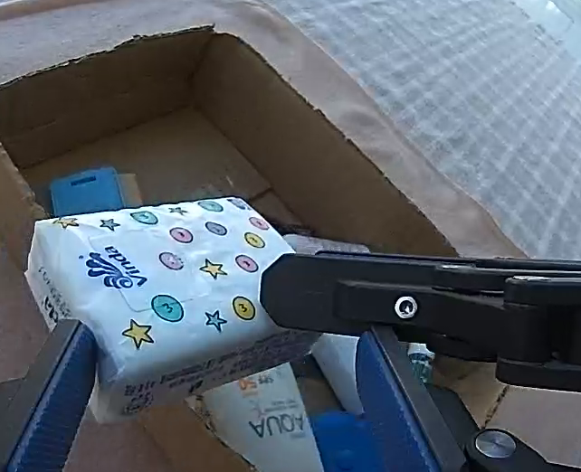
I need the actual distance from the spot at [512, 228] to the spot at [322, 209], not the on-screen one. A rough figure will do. Best guess: 9in.
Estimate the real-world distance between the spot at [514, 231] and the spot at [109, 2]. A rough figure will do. They're about 15in apart.
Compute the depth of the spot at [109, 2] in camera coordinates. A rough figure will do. 15in from the camera.
